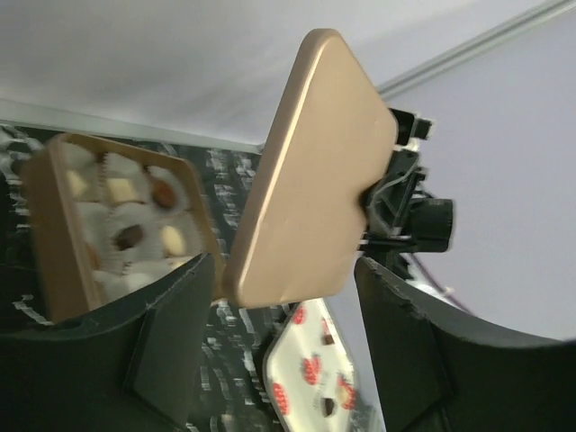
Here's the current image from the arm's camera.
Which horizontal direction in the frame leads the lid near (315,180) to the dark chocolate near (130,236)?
left
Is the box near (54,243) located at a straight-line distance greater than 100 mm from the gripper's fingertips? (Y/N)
Y
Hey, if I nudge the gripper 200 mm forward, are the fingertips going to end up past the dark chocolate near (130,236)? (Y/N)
Y
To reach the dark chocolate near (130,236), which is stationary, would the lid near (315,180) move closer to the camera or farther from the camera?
farther
